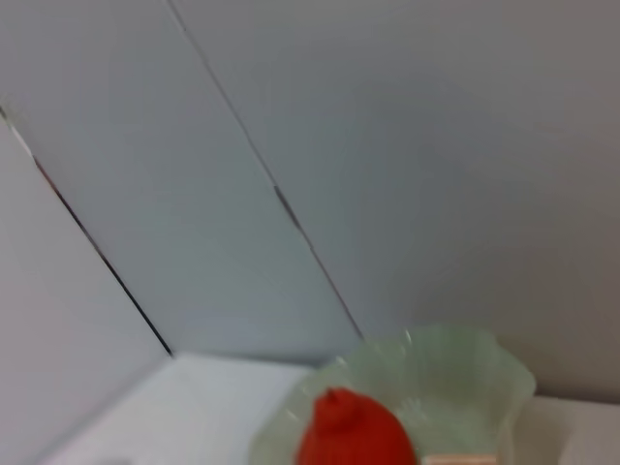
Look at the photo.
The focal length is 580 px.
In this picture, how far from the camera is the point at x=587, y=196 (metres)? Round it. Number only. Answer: 0.34
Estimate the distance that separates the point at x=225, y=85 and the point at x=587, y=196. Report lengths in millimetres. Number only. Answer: 283
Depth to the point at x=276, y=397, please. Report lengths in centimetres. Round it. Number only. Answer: 62
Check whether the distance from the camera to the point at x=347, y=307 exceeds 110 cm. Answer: nope
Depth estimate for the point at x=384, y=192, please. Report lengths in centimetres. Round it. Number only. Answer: 44
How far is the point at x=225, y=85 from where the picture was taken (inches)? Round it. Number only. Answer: 19
